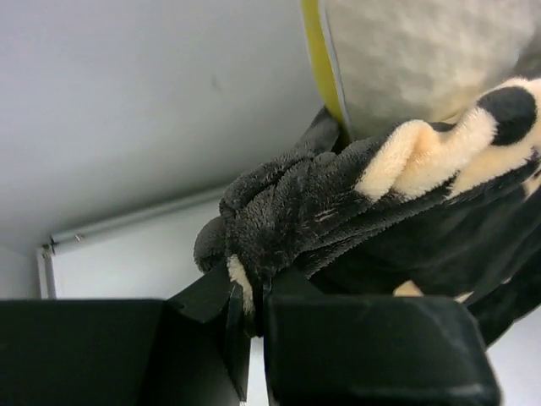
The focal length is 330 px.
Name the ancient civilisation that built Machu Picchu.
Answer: The Inca.
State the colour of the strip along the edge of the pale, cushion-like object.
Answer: The strip along its edge is yellow.
I'm checking: the pillow at (423, 51) further than 5 centimetres from the camera?
Answer: Yes
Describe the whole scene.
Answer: A black two-fingered gripper is pinching a bunched-up piece of soft, plush fabric. Behind the fabric is a pale, cushion-like object with a coloured edge, and the background is made up of plain grey and white surfaces.
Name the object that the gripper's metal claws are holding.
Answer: Fuzzy fabric, but the gripper's fingers look black, not like metal claws.
